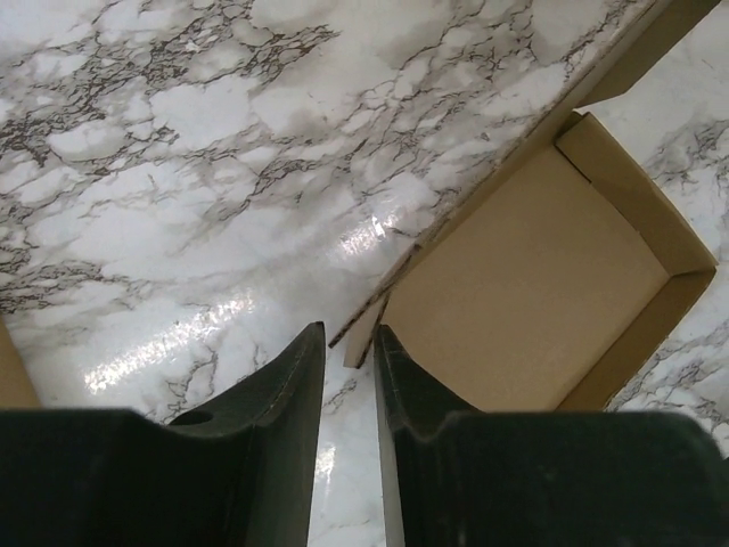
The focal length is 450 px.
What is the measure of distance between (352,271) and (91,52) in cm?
20.0

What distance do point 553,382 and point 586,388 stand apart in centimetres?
2.0

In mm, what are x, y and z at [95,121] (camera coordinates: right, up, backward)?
(-157, 91, -255)

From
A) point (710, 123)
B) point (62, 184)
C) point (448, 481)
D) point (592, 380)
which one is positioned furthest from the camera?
point (710, 123)

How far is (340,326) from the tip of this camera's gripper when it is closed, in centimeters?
12.0

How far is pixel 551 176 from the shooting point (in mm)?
304

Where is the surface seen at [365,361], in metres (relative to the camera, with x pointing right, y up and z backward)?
(-0.001, -0.050, -0.269)

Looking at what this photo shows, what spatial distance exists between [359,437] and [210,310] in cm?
11.4

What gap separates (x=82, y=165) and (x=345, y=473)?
0.763ft

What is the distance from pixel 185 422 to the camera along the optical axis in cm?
7.5

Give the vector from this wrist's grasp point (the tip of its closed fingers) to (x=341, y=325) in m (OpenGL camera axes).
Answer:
(-0.009, -0.009, -0.119)

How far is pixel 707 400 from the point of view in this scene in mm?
309

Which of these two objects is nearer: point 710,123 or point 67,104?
point 67,104

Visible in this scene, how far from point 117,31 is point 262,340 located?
0.203 meters

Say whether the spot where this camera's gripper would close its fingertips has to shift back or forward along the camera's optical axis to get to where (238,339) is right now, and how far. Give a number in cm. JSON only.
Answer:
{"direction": "forward", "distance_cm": 10.8}

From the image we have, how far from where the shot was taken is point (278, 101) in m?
0.276

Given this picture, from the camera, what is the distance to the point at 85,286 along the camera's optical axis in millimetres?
245

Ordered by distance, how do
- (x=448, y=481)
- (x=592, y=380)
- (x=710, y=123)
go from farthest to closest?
1. (x=710, y=123)
2. (x=592, y=380)
3. (x=448, y=481)

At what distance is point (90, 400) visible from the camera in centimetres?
23.9

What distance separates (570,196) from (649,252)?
0.232 feet

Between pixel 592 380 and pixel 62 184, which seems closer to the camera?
pixel 62 184

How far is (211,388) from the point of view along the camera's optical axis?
0.251 meters

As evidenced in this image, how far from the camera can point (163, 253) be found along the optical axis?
0.254 metres

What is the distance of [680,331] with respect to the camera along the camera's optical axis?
31.1cm

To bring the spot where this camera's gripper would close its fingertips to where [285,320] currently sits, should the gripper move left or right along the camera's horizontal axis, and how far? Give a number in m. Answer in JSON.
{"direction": "left", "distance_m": 0.042}

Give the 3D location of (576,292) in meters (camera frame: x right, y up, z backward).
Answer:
(0.140, -0.009, -0.297)

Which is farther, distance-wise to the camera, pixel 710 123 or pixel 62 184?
pixel 710 123
